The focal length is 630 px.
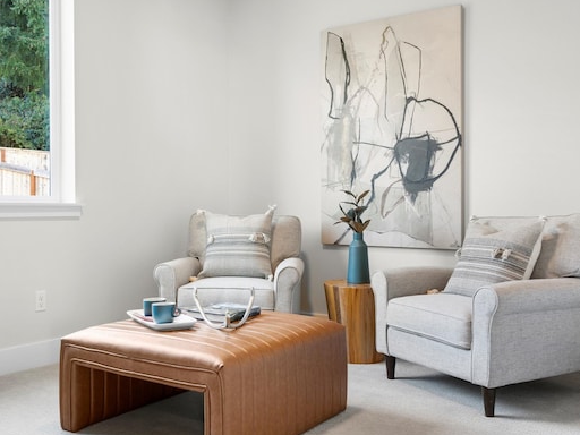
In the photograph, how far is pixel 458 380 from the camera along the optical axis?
3304 millimetres

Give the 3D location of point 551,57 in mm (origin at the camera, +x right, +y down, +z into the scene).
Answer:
(1465, -901, 3600)

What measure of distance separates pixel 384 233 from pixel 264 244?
0.79 meters

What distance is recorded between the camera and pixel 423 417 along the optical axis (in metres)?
2.72

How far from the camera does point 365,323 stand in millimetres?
3656

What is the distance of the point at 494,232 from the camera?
3.30m

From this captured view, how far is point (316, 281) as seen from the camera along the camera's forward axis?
4536 mm

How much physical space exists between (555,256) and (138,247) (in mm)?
2534

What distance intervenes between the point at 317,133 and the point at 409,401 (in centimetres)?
215

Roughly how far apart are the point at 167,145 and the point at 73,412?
2306 mm

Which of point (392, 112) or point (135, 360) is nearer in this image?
point (135, 360)

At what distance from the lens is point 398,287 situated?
334cm

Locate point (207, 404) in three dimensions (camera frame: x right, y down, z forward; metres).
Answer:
(-0.27, 0.63, 2.12)

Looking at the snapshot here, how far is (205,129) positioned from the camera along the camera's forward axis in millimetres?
4738

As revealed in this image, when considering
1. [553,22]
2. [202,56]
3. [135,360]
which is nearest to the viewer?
[135,360]

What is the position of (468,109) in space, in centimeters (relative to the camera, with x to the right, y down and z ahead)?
(108, -66, 388)

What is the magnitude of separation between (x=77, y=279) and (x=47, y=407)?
1.10 meters

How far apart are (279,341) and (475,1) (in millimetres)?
2554

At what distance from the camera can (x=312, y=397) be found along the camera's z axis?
8.32ft

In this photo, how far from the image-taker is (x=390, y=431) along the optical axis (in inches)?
100

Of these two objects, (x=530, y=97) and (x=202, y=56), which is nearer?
(x=530, y=97)

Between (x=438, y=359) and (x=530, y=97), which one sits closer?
(x=438, y=359)

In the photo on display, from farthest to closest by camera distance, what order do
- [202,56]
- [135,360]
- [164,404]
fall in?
[202,56]
[164,404]
[135,360]
